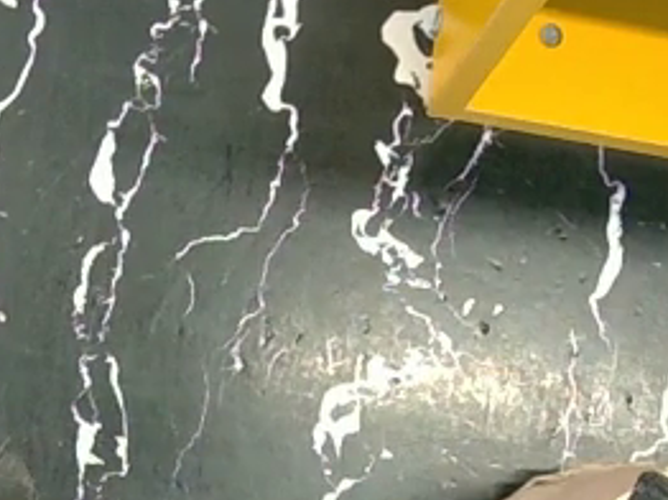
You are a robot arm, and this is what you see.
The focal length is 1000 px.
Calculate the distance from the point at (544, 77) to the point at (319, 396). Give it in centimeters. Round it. Around 15 cm, point to point.
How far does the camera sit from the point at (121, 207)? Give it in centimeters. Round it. Roughly 37 cm from the viewpoint.
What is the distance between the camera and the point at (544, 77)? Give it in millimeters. It's about 397 mm away.
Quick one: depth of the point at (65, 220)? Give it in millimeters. Close to 368 mm.
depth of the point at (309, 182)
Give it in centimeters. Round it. Looks like 39 cm.
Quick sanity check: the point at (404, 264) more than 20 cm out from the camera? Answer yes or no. Yes.
